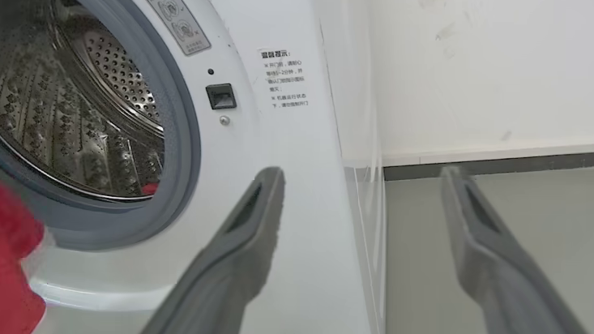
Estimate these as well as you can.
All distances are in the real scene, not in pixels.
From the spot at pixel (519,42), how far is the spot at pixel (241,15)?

724 millimetres

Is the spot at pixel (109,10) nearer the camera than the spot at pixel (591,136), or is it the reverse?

The spot at pixel (109,10)

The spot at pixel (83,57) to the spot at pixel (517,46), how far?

878 millimetres

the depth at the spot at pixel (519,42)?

787 millimetres

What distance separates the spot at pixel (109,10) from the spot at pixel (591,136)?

987 millimetres

